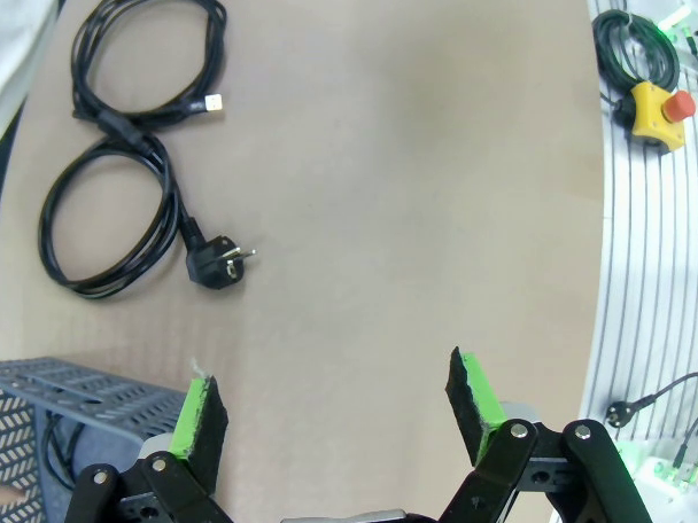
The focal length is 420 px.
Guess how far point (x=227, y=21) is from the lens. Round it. 34cm
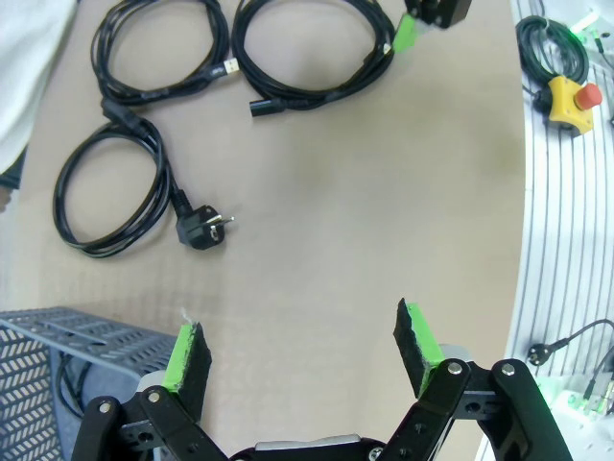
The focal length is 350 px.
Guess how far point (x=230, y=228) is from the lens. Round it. 32cm
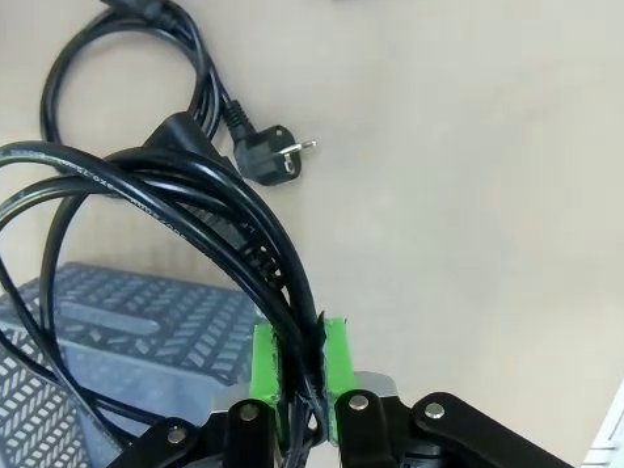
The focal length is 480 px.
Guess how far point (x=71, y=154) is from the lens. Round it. 12cm
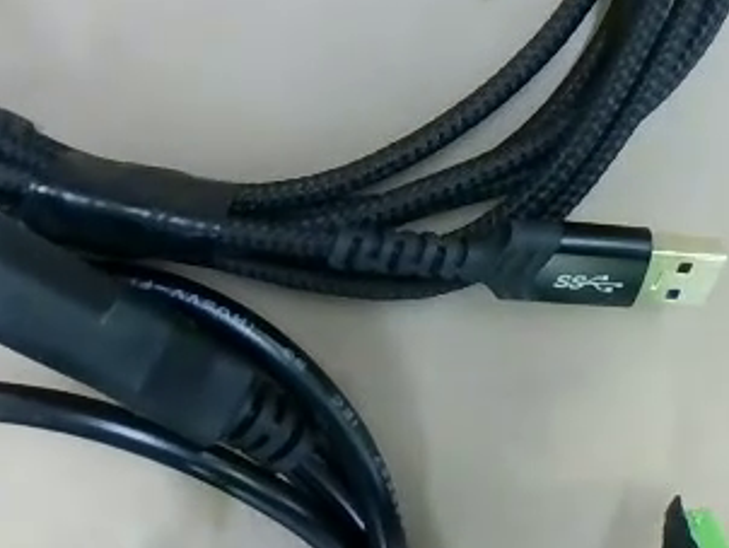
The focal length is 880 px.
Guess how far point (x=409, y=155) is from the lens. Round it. 13cm
